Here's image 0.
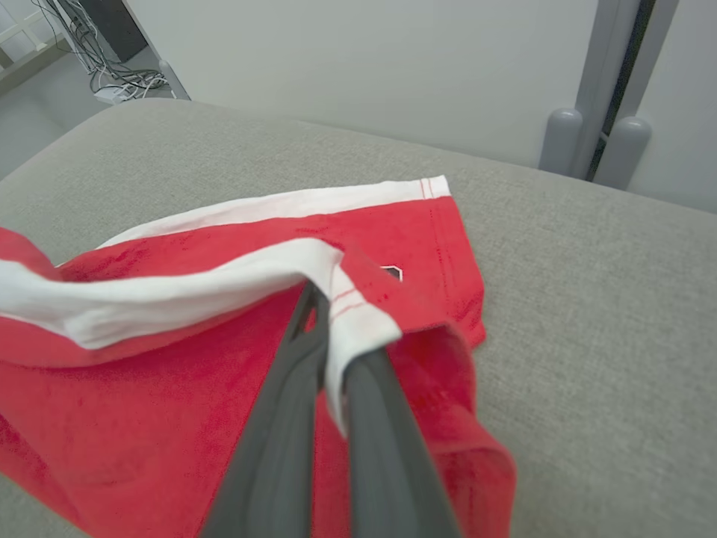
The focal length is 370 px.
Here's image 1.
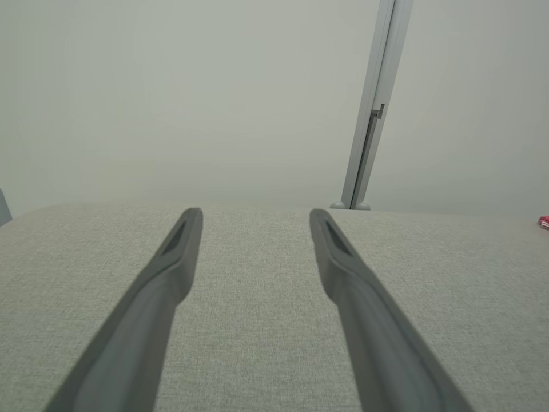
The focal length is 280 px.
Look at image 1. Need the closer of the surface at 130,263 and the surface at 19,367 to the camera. the surface at 19,367
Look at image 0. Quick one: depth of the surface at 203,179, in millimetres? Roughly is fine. about 317 millimetres
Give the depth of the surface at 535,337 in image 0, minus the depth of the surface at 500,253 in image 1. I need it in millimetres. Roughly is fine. -201 millimetres
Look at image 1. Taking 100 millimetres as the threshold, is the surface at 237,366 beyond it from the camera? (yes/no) yes
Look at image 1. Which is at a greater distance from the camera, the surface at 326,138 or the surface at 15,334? the surface at 326,138
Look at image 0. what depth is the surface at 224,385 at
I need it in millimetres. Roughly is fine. about 171 millimetres
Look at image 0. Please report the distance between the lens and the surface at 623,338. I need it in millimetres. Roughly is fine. about 172 millimetres
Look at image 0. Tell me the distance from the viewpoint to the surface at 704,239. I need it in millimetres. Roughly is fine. about 204 millimetres
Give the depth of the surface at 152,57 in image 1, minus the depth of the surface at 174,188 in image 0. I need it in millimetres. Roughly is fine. 299 millimetres
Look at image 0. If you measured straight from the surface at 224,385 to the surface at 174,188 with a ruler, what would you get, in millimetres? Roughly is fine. about 218 millimetres
